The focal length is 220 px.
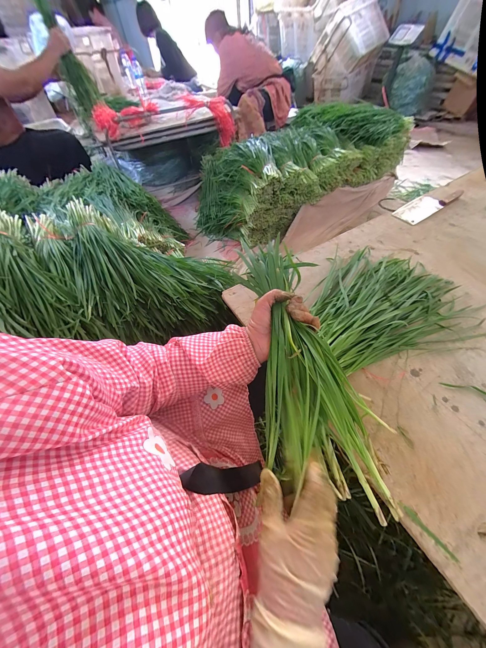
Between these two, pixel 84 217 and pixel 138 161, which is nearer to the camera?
pixel 84 217

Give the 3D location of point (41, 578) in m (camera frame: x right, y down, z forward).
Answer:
(-0.097, 0.123, 0.108)

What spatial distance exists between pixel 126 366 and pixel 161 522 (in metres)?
0.172

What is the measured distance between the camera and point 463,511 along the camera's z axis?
331 millimetres

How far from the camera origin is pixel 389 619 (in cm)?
45.5

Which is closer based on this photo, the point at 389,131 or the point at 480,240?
the point at 480,240

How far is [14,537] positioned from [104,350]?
0.182m

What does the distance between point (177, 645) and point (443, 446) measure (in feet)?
1.498

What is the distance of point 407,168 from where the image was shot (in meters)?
1.776

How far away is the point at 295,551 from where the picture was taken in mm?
210

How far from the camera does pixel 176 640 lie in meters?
0.125

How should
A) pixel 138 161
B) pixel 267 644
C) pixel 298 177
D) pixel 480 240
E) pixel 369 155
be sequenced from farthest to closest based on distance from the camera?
pixel 138 161 → pixel 369 155 → pixel 298 177 → pixel 480 240 → pixel 267 644

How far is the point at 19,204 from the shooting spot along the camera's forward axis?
968 mm

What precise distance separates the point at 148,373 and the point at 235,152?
1249 mm

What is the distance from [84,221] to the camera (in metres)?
0.691

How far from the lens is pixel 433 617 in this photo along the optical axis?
50.3cm

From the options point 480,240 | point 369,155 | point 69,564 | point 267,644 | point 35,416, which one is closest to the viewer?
point 69,564

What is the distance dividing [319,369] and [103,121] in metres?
1.552

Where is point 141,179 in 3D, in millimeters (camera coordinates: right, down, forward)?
(-783, -1110, 1719)

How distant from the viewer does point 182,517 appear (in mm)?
173

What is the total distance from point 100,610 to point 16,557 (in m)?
0.057

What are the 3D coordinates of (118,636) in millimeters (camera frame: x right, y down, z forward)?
(-65, 163, 116)
